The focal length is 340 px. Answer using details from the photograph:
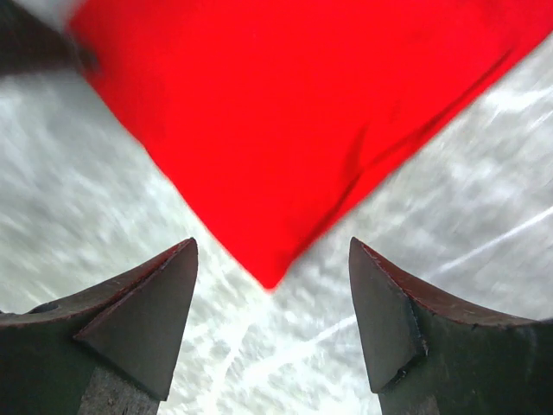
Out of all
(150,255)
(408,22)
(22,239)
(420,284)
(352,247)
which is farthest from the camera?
(22,239)

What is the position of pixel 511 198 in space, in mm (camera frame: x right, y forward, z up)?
(128, 190, 4)

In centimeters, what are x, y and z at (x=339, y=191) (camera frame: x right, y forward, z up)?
(3.4, 20.8, 0.9)

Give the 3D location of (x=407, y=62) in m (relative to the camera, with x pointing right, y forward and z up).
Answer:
(0.067, 0.184, 0.078)

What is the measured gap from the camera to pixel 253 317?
0.810 ft

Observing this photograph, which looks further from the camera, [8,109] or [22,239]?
[22,239]

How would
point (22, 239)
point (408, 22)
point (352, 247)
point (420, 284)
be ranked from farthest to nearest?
point (22, 239), point (408, 22), point (352, 247), point (420, 284)

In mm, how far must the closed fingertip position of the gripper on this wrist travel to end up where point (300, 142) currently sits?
83

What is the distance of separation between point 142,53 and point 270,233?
0.476ft

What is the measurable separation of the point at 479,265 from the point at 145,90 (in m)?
0.239

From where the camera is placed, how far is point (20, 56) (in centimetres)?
18.5

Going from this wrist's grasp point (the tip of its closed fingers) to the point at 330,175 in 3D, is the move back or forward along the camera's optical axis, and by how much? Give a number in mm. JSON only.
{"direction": "forward", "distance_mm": 57}

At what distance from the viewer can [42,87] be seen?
25.1 centimetres

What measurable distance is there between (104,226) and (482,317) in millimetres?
266

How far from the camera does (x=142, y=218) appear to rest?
0.253 m

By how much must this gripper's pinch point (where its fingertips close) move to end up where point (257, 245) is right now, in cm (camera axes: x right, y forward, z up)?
(-1.3, 8.2, -0.8)

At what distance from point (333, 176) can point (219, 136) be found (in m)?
0.079

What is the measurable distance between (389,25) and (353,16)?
2.0 cm

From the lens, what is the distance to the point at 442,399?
0.214 feet

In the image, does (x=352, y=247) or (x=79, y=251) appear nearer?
(x=352, y=247)

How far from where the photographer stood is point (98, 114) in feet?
0.800

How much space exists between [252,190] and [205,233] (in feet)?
0.162

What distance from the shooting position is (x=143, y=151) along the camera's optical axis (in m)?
0.241

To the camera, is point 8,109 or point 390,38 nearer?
point 390,38

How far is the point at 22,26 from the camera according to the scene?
0.605ft

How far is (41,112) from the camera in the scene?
256 mm

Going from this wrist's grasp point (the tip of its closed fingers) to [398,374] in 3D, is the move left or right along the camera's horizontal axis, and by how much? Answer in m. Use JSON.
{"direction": "right", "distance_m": 0.034}
